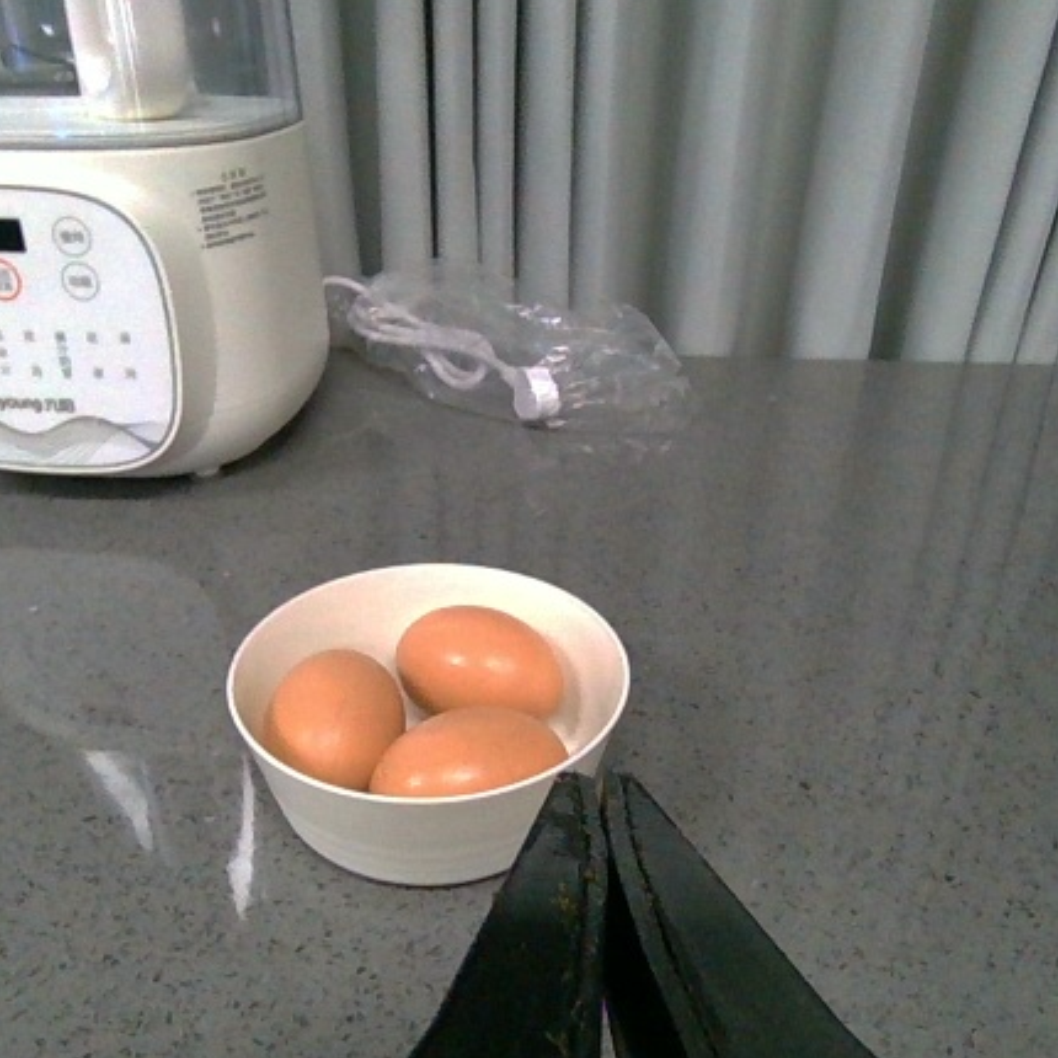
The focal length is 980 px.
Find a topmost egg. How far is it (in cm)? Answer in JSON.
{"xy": [471, 655], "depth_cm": 31.6}
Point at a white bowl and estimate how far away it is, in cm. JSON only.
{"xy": [404, 840], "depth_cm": 25.7}
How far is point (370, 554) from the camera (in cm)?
45.5
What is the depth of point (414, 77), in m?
0.633
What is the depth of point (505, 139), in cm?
64.8
